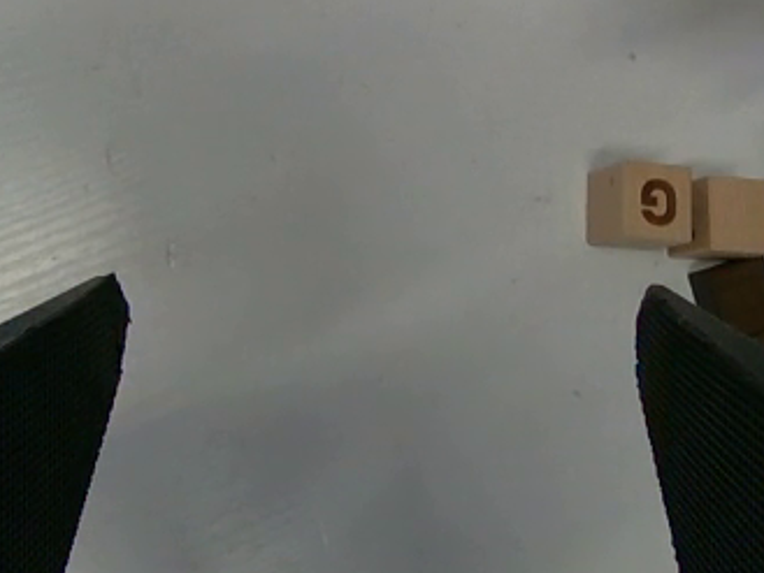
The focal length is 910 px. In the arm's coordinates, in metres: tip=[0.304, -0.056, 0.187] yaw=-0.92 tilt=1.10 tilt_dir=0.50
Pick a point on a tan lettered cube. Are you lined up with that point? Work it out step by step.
Tan lettered cube: pixel (637, 198)
Where the gripper would land if lowered straight down: (249, 338)
Error right in the image ≈ 0.139 m
Error up in the image ≈ 0.054 m
Image right, in the arm's axes = (cos(yaw), sin(yaw)) = (cos(-0.92), sin(-0.92)) = (0.606, -0.796)
Image up, in the arm's axes = (-sin(yaw), cos(yaw)) = (0.796, 0.606)
Move = error right × image right + error up × image up = 0.139 × (0.606, -0.796) + 0.054 × (0.796, 0.606) = (0.127, -0.078) m
New position = tip + move = (0.304, -0.056) + (0.127, -0.078) = (0.431, -0.134) m
Length of the move = √(0.127² + (-0.078)²) = 0.149 m
Lined up (within 0.02 m)? 0.149 ≥ 0.02, so no
